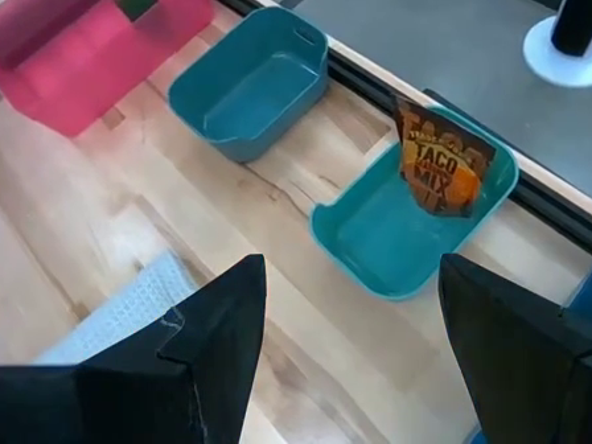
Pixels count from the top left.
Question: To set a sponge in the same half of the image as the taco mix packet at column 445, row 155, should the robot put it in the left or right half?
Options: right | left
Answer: right

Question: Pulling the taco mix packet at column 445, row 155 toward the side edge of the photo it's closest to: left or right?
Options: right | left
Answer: right

